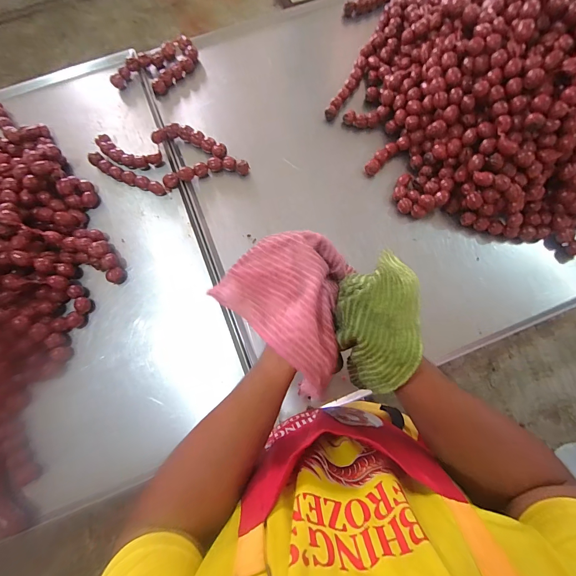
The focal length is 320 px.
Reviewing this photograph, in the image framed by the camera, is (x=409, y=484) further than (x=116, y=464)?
No

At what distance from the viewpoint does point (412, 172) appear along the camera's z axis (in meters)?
0.832

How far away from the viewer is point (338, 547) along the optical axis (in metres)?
0.261

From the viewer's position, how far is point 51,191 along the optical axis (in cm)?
76.3

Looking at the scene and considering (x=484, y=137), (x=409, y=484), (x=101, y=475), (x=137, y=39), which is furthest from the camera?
(x=137, y=39)

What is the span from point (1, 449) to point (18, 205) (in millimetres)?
530

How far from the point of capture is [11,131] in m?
0.804

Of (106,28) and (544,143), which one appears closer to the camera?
(544,143)

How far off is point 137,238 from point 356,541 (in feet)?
2.478

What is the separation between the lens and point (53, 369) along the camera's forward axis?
0.707 m

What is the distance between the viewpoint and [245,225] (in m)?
0.804

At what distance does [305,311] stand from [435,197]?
598 millimetres

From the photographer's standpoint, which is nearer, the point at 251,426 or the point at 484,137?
the point at 251,426

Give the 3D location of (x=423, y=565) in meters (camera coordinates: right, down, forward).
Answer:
(0.097, 0.199, 0.228)

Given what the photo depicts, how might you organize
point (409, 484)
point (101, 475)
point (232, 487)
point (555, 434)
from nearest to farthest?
point (409, 484), point (232, 487), point (101, 475), point (555, 434)

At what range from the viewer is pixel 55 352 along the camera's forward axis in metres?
0.709

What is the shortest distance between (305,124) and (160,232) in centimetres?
49.2

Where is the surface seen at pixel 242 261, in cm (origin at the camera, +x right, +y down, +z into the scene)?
(-5.3, -3.1, 37.0)

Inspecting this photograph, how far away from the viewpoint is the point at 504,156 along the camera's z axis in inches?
27.70

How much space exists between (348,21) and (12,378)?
53.29 inches

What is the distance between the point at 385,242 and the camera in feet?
2.571

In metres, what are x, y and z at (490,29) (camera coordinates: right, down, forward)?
(0.450, -0.575, 0.707)

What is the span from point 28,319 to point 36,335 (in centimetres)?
3.8
